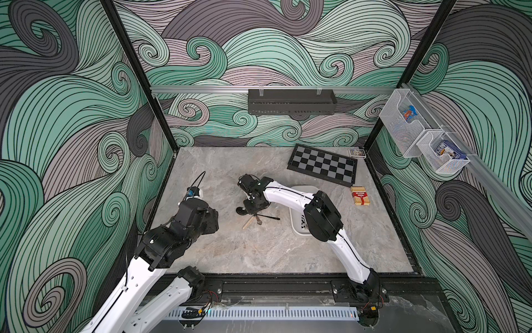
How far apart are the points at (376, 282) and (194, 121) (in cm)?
109.7
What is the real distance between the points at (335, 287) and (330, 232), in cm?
32.7
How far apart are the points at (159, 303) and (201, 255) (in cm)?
28.9
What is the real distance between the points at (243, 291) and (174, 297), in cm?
27.8
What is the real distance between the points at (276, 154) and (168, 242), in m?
0.866
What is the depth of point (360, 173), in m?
1.123
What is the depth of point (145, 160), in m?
0.972
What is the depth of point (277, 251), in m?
0.850
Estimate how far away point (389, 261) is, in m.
0.821
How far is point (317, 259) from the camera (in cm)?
82.5
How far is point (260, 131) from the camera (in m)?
1.197
